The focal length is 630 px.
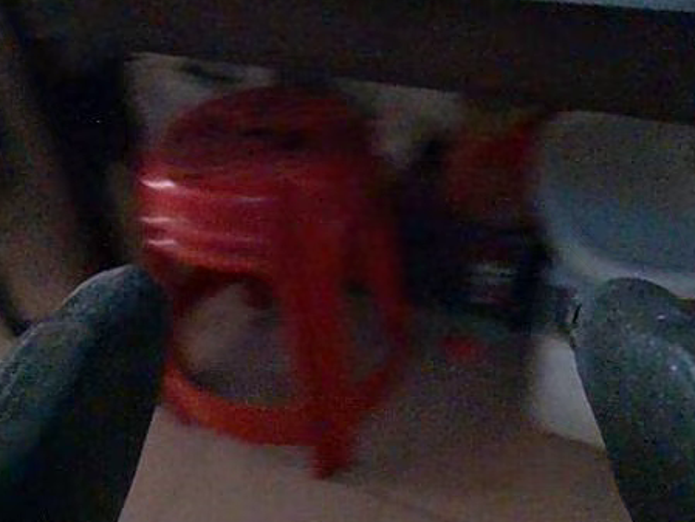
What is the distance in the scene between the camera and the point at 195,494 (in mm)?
849

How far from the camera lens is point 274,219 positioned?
65.1cm

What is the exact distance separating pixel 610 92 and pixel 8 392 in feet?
1.37

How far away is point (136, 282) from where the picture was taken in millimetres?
89

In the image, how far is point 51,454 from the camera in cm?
6.3

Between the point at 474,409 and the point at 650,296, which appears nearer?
the point at 650,296

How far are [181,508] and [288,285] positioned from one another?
374 millimetres

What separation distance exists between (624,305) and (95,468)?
0.241ft

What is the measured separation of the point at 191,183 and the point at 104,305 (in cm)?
62.0

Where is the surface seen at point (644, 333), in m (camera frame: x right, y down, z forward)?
(0.038, 0.009, 0.083)

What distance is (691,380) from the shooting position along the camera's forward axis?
0.07 m

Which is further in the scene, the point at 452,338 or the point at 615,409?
the point at 452,338

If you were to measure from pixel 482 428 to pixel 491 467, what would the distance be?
0.191ft

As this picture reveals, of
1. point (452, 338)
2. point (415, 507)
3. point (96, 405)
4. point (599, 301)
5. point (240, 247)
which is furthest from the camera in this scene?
point (452, 338)

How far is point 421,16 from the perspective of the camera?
0.43 m

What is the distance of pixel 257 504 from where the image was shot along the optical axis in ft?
2.76

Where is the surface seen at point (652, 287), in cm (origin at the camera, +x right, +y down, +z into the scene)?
(4.5, 0.4, 9.4)

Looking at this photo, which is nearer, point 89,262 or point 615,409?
point 615,409

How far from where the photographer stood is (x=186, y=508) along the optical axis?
83.5cm

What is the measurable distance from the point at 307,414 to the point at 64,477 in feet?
2.46

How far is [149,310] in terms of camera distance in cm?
8.8

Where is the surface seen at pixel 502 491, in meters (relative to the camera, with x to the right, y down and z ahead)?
(0.207, 0.309, 0.848)

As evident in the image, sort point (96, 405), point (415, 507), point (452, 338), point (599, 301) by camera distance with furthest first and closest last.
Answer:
1. point (452, 338)
2. point (415, 507)
3. point (599, 301)
4. point (96, 405)
